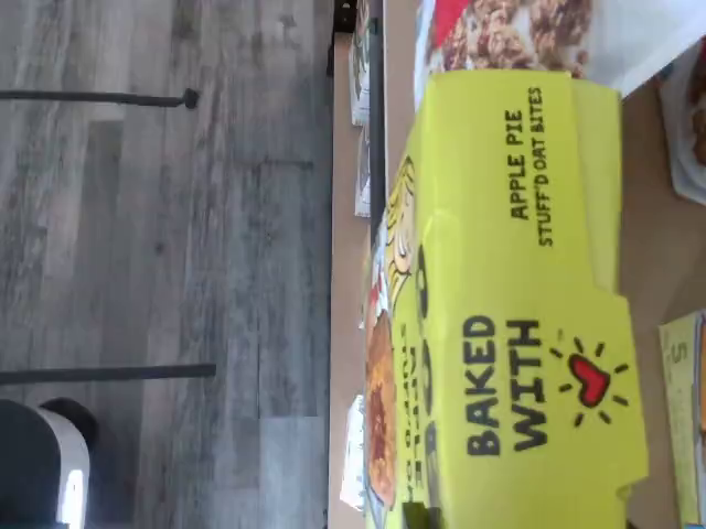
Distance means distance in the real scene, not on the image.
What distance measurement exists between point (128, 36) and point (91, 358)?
563 mm

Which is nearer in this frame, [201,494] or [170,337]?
[201,494]

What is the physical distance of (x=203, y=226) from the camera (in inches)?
41.93

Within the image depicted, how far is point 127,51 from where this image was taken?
1.152 meters

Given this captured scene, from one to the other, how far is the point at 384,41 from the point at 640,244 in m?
0.171

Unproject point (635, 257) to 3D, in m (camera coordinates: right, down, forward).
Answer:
(0.140, -0.010, 0.342)

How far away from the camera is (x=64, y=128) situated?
3.607 feet

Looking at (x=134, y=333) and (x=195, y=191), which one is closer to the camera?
(x=134, y=333)

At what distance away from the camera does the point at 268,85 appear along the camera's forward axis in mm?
1153

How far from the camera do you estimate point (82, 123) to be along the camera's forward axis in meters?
1.105

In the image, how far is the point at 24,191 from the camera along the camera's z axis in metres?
1.061

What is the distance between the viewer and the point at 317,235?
1079 millimetres

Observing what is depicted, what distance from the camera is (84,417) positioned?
85.8cm

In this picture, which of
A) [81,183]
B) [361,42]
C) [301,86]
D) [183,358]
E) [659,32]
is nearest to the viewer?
[659,32]

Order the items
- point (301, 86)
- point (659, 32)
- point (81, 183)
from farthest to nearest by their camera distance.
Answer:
1. point (301, 86)
2. point (81, 183)
3. point (659, 32)

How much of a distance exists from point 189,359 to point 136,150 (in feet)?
1.189

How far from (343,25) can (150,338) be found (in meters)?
0.578

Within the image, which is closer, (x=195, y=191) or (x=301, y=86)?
(x=195, y=191)

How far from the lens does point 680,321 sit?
0.308m

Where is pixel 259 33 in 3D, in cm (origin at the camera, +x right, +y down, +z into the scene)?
(-18.2, -43.0, 118.3)

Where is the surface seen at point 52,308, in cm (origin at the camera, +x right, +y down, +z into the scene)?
(-46.6, 4.7, 100.8)

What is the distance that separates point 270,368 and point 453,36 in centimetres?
78.3

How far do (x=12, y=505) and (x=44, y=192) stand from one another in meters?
0.592
